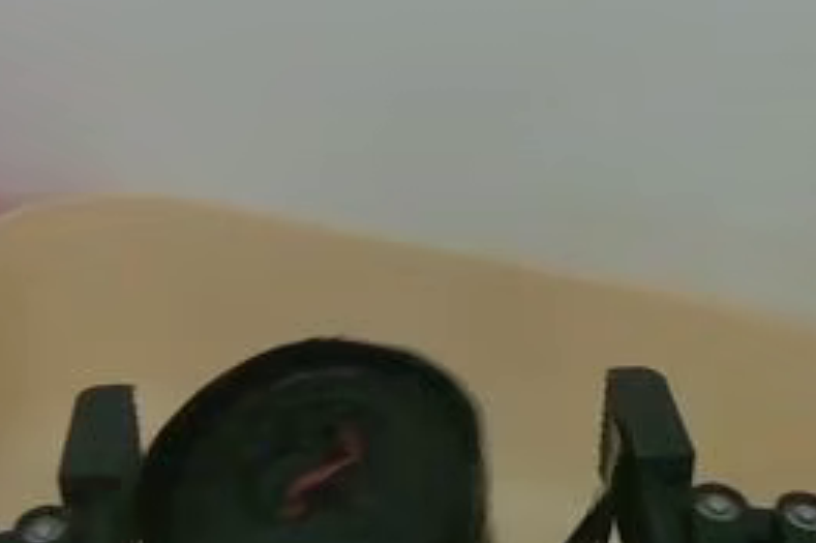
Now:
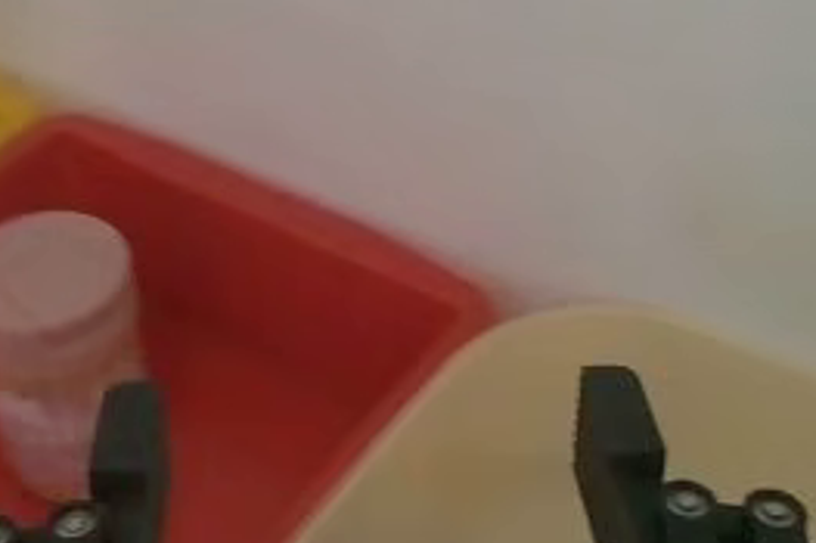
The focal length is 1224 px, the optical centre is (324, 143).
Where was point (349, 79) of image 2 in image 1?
out of view
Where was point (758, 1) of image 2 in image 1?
out of view
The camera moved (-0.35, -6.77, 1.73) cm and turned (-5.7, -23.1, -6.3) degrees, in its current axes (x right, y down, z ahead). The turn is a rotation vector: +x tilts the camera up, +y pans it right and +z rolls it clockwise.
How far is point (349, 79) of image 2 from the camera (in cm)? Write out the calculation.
Same point in image 1: out of view, so can't triangulate
Depth ≈ 36.7 cm
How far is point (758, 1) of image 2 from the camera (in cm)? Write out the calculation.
Same point in image 1: out of view, so can't triangulate
Depth ≈ 27.9 cm
